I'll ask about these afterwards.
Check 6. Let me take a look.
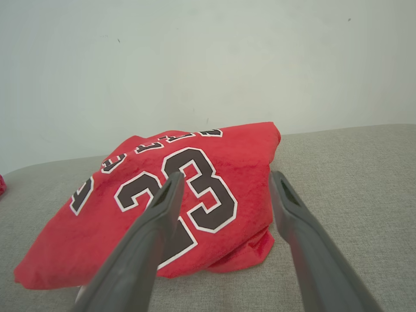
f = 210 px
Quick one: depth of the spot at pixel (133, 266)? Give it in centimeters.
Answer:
Approximately 6.4 centimeters
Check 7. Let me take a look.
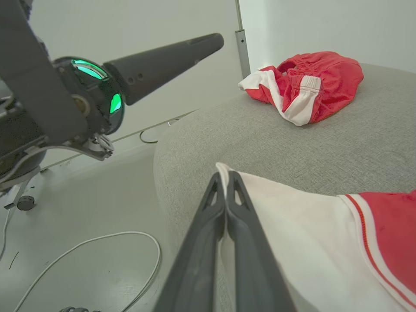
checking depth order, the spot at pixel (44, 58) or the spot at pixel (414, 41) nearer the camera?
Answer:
The spot at pixel (44, 58)
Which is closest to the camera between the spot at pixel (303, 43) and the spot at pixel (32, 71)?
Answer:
The spot at pixel (32, 71)
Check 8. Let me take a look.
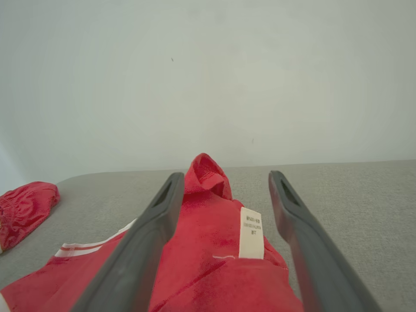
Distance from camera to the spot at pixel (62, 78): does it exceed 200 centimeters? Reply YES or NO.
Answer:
NO
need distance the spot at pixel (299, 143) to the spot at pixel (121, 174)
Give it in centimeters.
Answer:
Approximately 47.7 centimeters
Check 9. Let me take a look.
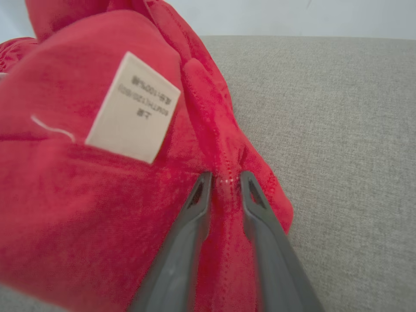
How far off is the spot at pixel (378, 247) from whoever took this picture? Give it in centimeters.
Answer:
Approximately 8.9 centimeters
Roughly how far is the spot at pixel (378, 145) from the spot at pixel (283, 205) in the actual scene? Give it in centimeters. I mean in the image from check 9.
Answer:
Approximately 7.7 centimeters
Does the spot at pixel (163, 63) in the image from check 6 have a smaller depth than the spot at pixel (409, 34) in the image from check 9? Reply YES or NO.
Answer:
NO
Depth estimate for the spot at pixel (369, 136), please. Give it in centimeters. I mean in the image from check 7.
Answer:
Approximately 21.4 centimeters
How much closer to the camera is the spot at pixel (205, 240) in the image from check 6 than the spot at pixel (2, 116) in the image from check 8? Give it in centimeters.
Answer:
79.3 centimeters
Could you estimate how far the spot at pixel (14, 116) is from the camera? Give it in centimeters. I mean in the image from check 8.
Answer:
Approximately 94.1 centimeters
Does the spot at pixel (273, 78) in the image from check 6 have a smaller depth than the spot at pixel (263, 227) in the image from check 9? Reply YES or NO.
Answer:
NO
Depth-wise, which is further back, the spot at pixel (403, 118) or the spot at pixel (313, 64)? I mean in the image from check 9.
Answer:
The spot at pixel (313, 64)
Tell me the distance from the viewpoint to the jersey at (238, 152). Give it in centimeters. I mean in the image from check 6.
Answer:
Approximately 21.1 centimeters
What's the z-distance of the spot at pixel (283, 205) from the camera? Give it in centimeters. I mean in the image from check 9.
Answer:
Approximately 11.1 centimeters
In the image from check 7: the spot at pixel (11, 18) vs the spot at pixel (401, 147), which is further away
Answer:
The spot at pixel (401, 147)
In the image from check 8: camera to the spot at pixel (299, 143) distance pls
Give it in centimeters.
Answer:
Approximately 56.0 centimeters
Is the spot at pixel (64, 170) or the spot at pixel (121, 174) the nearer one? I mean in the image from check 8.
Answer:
The spot at pixel (121, 174)
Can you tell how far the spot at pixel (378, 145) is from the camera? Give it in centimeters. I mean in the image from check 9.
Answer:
Approximately 12.3 centimeters
